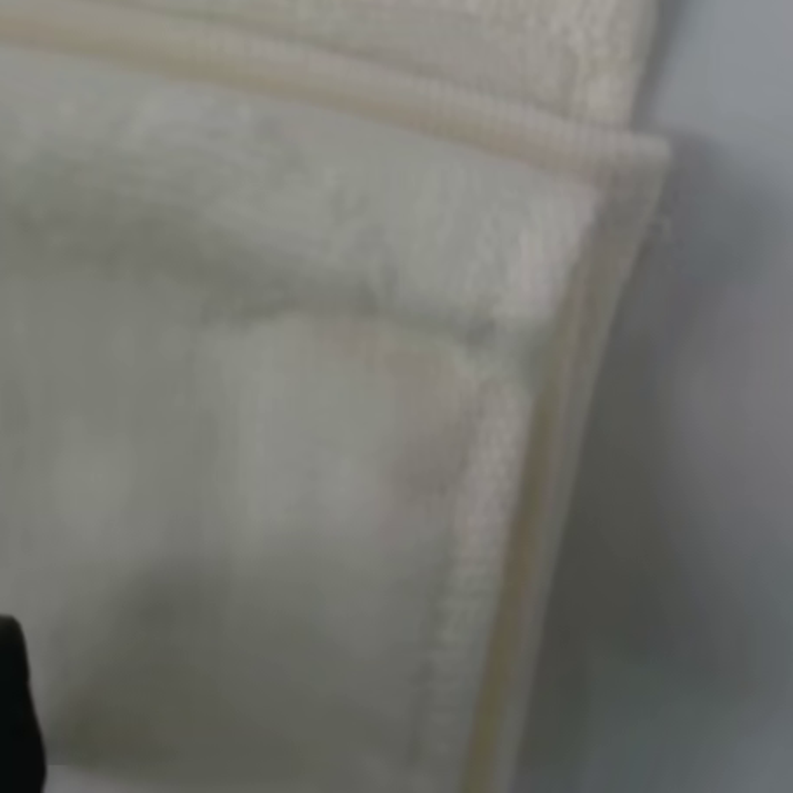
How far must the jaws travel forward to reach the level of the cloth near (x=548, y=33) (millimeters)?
Roughly 19 mm.
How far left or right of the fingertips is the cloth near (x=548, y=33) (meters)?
0.011 m to the right, more or less.
